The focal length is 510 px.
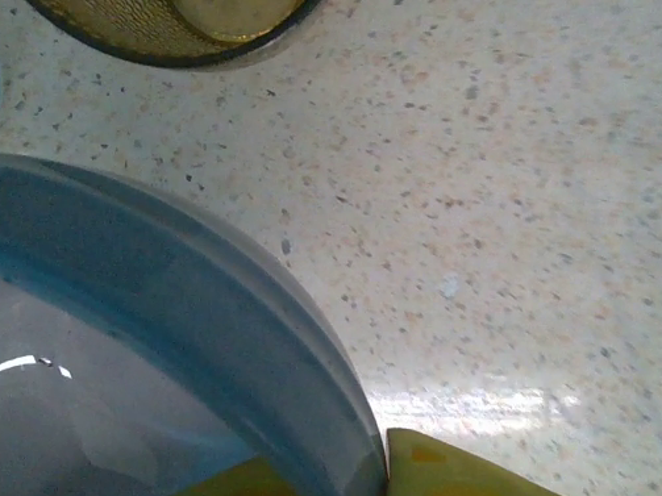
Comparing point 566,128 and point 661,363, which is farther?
point 661,363

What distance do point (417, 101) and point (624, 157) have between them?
0.080m

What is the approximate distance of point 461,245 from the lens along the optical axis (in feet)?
0.625

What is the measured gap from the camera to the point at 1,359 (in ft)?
0.368

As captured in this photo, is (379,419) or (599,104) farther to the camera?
(379,419)

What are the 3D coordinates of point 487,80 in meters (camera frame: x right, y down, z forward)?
(0.055, -0.058, 0.177)

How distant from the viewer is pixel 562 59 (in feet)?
0.577

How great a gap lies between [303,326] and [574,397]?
178 mm

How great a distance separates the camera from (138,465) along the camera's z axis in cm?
12.4

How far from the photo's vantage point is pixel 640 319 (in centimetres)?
19.9

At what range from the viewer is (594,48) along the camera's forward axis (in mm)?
175

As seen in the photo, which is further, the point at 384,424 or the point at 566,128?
the point at 384,424

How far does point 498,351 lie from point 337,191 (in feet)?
0.298

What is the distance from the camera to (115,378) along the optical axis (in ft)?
0.390

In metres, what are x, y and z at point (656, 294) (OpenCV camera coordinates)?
(0.130, 0.018, 0.196)

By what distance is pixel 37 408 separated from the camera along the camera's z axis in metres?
0.119

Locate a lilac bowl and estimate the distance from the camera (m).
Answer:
(96, 390), 0.121 m

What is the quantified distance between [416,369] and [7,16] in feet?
0.612
